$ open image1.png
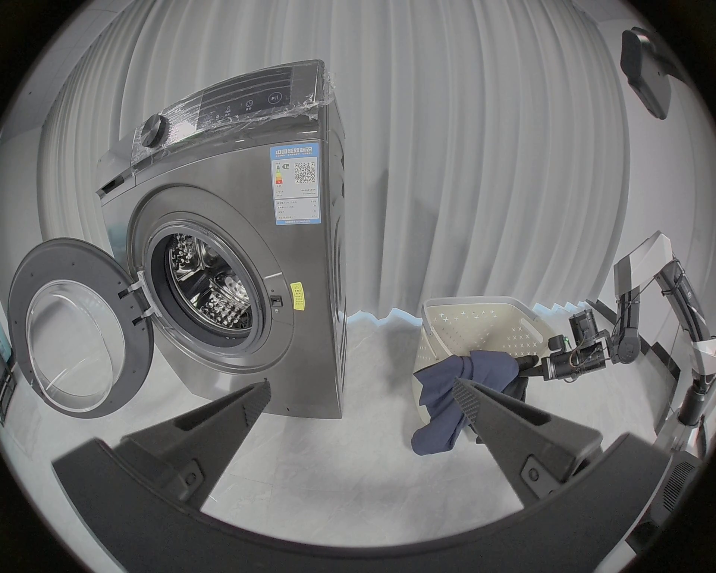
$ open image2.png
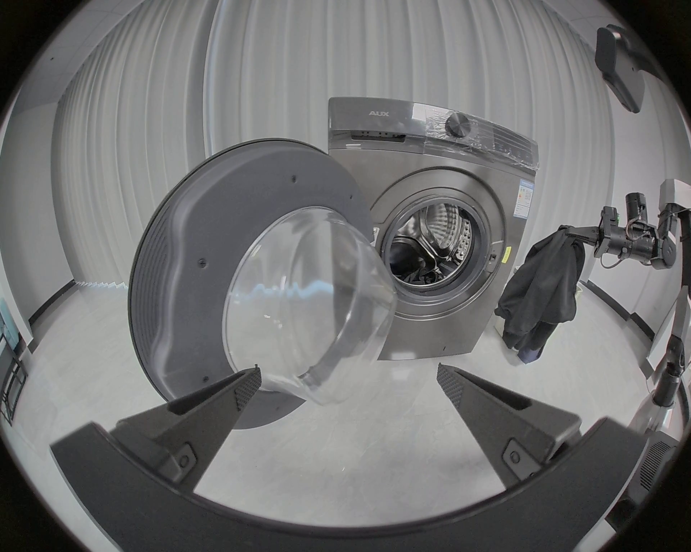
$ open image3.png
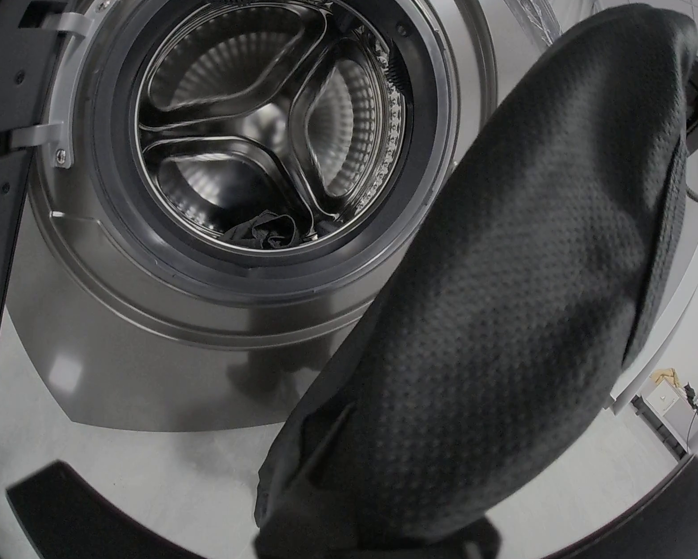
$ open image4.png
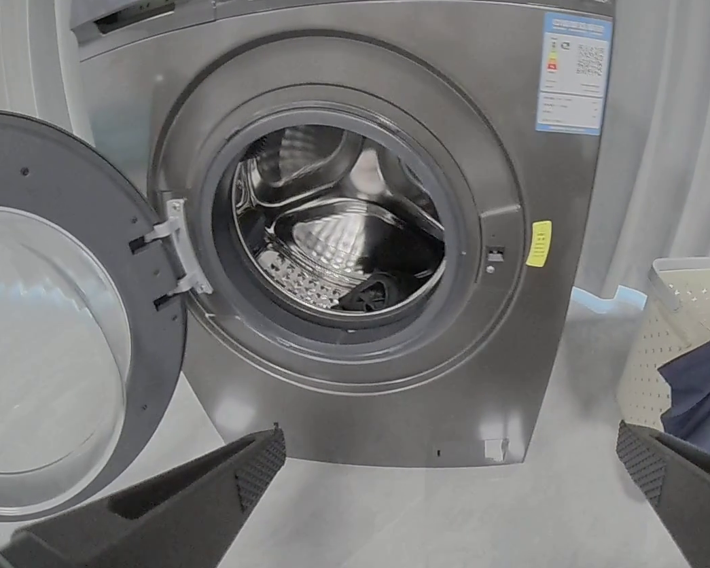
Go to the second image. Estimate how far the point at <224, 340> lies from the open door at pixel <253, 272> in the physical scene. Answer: 7.6 cm
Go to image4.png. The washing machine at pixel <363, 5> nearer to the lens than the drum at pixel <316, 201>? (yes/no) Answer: yes
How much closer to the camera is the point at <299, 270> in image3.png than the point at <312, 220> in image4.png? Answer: 47.3 cm
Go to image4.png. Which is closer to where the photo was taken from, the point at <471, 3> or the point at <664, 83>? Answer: the point at <471, 3>
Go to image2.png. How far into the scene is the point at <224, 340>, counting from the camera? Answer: 16.3 cm
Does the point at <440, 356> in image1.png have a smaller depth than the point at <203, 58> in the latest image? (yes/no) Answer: no
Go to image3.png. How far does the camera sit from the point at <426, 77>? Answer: 17.2 cm
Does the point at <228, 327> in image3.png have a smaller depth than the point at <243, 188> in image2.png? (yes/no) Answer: no
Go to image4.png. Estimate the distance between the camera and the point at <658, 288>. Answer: 45.8 cm
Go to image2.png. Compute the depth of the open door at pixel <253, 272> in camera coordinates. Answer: 17.6 cm
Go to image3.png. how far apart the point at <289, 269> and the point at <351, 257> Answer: 7.2 cm
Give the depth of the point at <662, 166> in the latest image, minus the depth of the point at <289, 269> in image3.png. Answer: 44.7 cm
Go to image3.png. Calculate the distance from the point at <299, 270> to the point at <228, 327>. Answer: 10.0 cm
